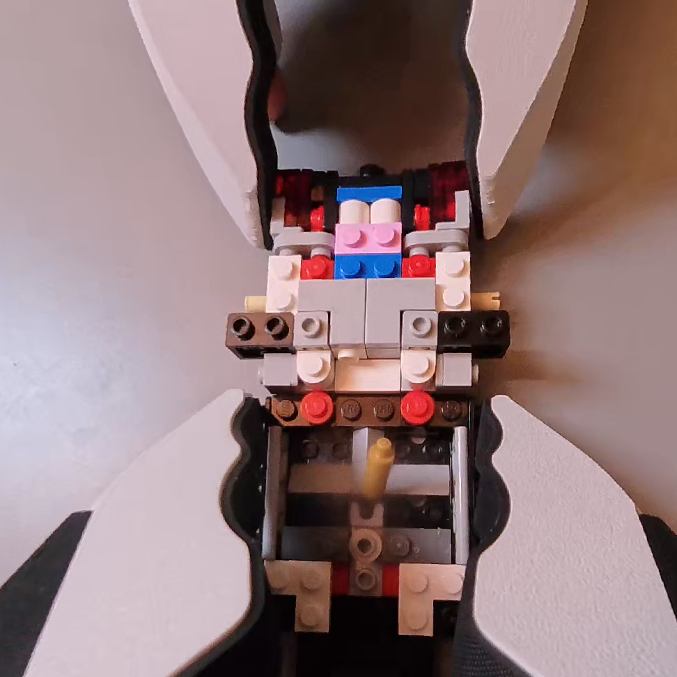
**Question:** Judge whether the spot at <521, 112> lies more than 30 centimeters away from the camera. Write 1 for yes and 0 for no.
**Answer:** 0

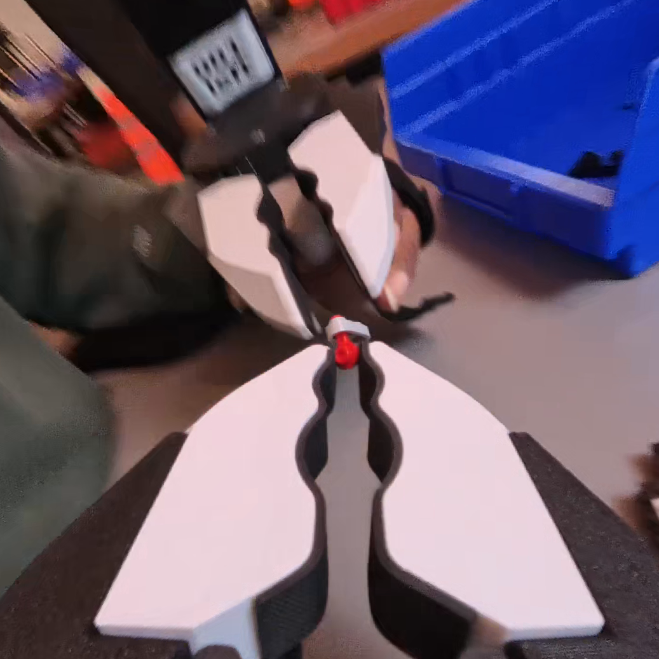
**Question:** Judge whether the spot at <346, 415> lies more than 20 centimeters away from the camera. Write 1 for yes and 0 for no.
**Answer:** 1

